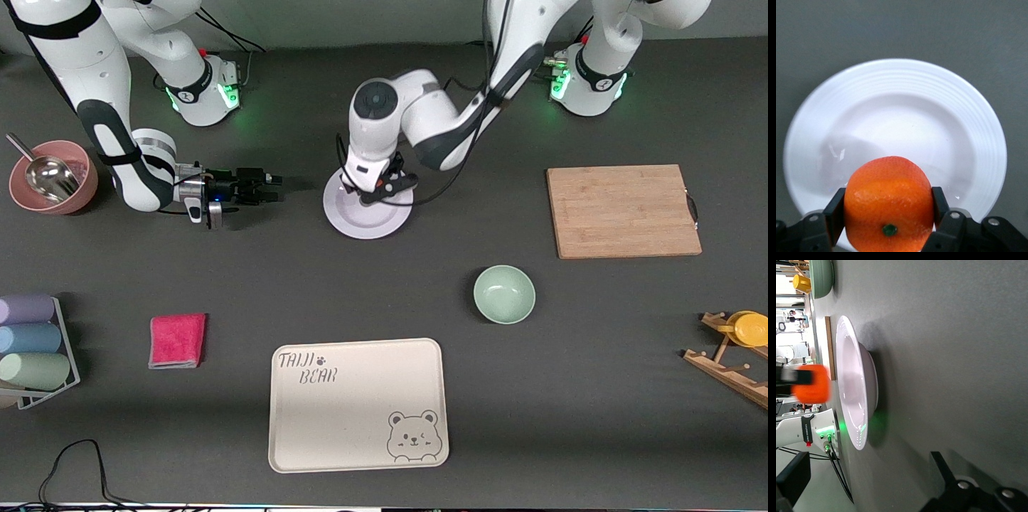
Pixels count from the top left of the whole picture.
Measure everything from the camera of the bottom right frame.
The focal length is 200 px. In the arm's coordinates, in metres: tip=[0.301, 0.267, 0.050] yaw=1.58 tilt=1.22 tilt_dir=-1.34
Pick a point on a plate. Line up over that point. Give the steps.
Plate: at (859, 390)
Where the gripper would land: (930, 443)
Error right in the picture ≈ -0.208 m
Error up in the picture ≈ -0.017 m (measured parallel to the ground, though from here the point appears above the landing spot)
Picture right, in the arm's axes = (cos(yaw), sin(yaw)) = (cos(1.58), sin(1.58)) = (-0.009, 1.000)
Picture up, in the arm's axes = (-sin(yaw), cos(yaw)) = (-1.000, -0.009)
Move = error right · picture right + error up · picture up = -0.208 · (-0.009, 1.000) + (-0.017) · (-1.000, -0.009) = (0.019, -0.208) m
New position = tip + move = (0.301, 0.267) + (0.019, -0.208) = (0.320, 0.059) m
Length of the move = √(0.019² + (-0.208)²) = 0.209 m
Lined up before the move (within 0.02 m)? 0.209 ≥ 0.02, so no
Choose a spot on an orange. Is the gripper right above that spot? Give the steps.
Orange: at (814, 383)
Where the gripper would land: (930, 443)
Error right in the picture ≈ -0.163 m
Error up in the picture ≈ 0.020 m
Picture right, in the arm's axes = (cos(yaw), sin(yaw)) = (cos(1.58), sin(1.58)) = (-0.009, 1.000)
Picture up, in the arm's axes = (-sin(yaw), cos(yaw)) = (-1.000, -0.009)
Move = error right · picture right + error up · picture up = -0.163 · (-0.009, 1.000) + 0.020 · (-1.000, -0.009) = (-0.019, -0.163) m
New position = tip + move = (0.301, 0.267) + (-0.019, -0.163) = (0.282, 0.104) m
Length of the move = √((-0.019)² + (-0.163)²) = 0.164 m
Lined up (within 0.02 m)? 0.164 ≥ 0.02, so no
